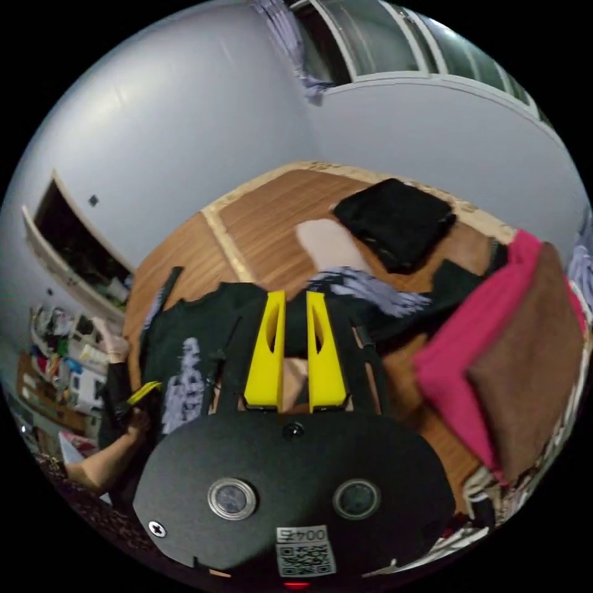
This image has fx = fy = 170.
Input: What's farther from the viewpoint: the point at [204, 308] or the point at [199, 374]?
Output: The point at [204, 308]
Input: How far is the point at [296, 269] to the point at [204, 308]? A rough figure will do.
Output: 342 mm
Input: What's the range from the camera to the point at [409, 217]? A rough figure will do.
Output: 383 mm
Input: how far away is the point at [296, 269] from the camera in this shot
A rough figure will do.
Output: 507 mm
Input: How far back from the lens is the point at [430, 214]? A rough figure will do.
Output: 362 mm
Input: From where this photo was taken, how far away is the point at [167, 242]? A rough figure will do.
Output: 1134 mm
